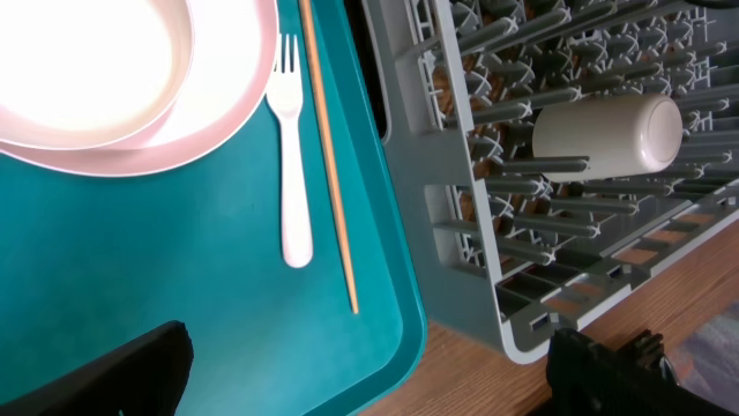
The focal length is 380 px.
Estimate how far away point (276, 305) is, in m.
0.274
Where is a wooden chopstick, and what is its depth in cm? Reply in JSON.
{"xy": [335, 191], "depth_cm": 28.3}
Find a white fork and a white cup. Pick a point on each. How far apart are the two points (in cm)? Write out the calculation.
White fork: pixel (285, 82), depth ≈ 25.7 cm
White cup: pixel (621, 131), depth ≈ 26.8 cm
Offset in the image plane ≈ 24.1 cm
Depth offset = 26.8 − 25.7 = 1.1 cm
Total distance = √(offset in the image plane² + depth offset²) = √(24.1² + 1.1²) = 24.1 cm
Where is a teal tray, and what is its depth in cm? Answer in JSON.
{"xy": [134, 253], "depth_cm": 23.2}
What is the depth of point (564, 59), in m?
0.347
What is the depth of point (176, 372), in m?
0.089
